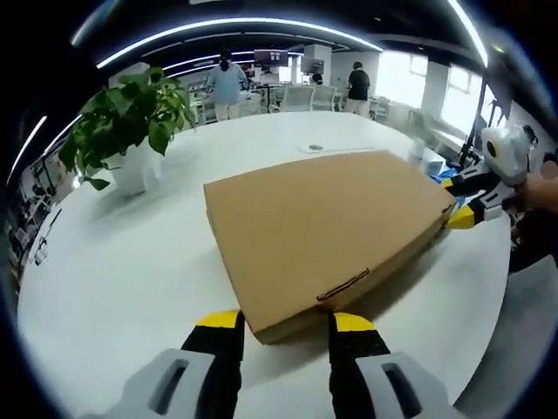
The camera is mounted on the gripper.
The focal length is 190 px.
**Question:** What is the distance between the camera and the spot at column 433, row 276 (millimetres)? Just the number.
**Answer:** 198

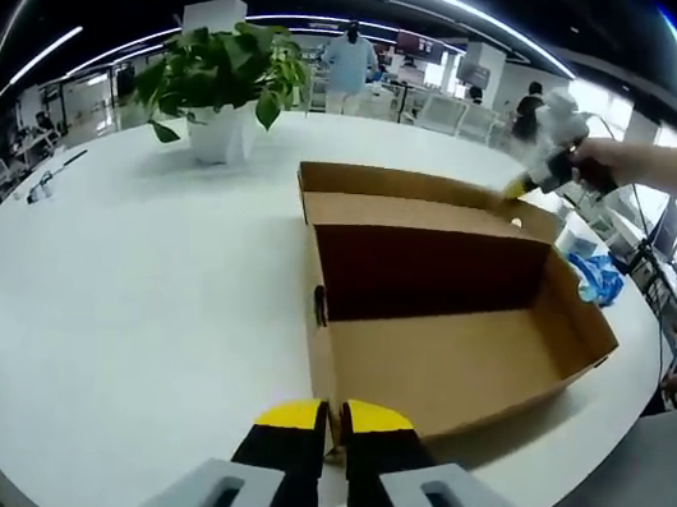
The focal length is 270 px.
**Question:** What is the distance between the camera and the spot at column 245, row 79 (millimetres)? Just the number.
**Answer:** 371

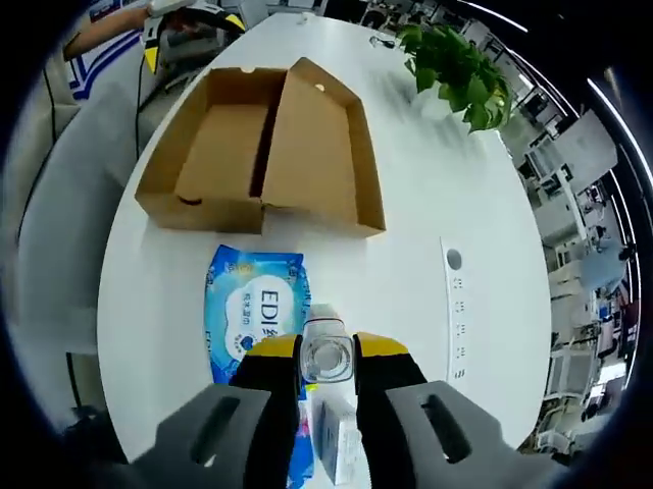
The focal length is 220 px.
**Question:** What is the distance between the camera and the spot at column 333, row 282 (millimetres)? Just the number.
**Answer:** 278

